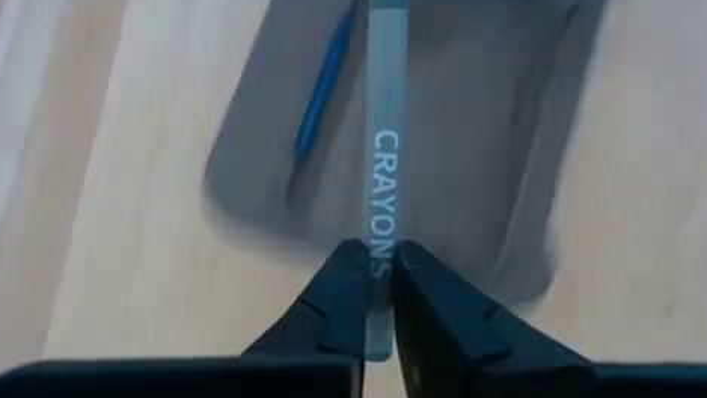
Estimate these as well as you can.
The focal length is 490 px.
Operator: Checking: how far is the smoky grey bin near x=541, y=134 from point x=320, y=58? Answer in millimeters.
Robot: 130 millimeters
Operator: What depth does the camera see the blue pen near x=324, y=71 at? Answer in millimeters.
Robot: 280 millimeters
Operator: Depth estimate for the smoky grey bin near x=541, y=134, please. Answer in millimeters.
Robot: 259 millimeters
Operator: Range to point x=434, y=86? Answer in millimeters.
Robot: 271 millimeters
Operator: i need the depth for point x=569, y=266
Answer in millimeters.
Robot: 248 millimeters
